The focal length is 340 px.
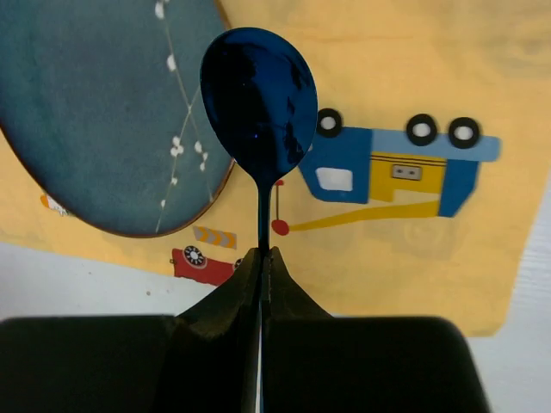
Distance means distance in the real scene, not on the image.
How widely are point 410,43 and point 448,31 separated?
0.02 metres

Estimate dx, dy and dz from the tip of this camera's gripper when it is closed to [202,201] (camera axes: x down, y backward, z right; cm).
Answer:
(-2.4, -8.7, -4.6)

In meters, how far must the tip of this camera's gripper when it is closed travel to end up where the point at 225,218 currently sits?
0.12

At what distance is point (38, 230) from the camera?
13.47 inches

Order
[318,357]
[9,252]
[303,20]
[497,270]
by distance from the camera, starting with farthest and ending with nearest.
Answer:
[9,252] → [497,270] → [303,20] → [318,357]

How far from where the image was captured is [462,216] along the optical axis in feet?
0.69

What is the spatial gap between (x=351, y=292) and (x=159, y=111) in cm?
19.2

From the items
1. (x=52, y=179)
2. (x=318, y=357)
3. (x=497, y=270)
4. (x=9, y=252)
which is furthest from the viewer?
(x=9, y=252)

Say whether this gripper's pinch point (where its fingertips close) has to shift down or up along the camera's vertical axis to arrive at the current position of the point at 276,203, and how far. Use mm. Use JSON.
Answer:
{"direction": "up", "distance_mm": 23}

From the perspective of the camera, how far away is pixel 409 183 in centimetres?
21.3

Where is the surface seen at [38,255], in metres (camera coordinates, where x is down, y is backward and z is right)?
(0.049, -0.358, -0.254)

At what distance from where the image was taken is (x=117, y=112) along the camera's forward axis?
0.824 ft

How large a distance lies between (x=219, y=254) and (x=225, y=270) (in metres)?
0.02

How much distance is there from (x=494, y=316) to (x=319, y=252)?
0.13 meters

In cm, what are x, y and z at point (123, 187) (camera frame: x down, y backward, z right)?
(-1.7, -26.8, -12.2)

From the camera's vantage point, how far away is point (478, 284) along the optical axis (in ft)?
0.74

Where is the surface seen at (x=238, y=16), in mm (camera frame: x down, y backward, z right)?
(-117, -206, -24)

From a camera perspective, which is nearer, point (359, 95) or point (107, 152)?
point (359, 95)

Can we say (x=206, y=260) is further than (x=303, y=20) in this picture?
Yes

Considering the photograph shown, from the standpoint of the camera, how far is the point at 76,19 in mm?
229

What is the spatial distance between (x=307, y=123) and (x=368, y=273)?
156 mm

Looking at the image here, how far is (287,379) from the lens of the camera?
0.03 m

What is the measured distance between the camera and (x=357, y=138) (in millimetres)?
212

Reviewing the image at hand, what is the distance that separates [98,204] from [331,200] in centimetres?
18.7

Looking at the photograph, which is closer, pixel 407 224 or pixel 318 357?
pixel 318 357

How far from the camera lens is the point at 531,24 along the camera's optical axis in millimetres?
167

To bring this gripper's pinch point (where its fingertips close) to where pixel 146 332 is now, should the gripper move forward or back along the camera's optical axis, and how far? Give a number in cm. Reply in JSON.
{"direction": "back", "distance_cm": 11.7}
